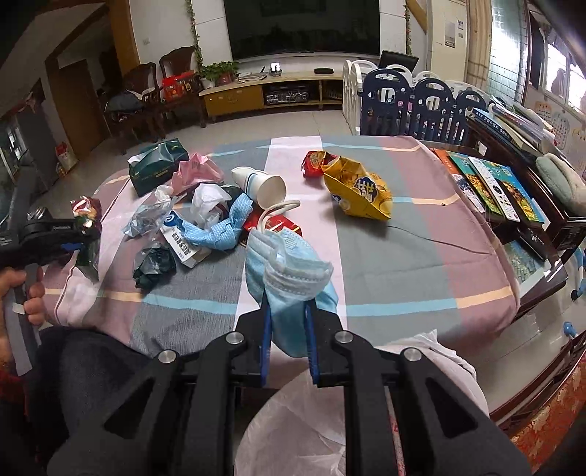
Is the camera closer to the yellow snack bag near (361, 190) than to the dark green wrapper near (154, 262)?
no
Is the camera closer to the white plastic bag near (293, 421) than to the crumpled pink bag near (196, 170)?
yes
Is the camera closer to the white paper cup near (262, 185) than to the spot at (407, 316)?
no
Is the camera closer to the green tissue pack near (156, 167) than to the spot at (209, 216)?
no
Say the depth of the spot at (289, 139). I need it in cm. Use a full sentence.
The spot at (289, 139) has a depth from the camera of 56.5 centimetres.
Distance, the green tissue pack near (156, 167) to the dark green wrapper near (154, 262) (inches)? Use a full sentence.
The distance of the green tissue pack near (156, 167) from the dark green wrapper near (154, 262) is about 11.6 inches.
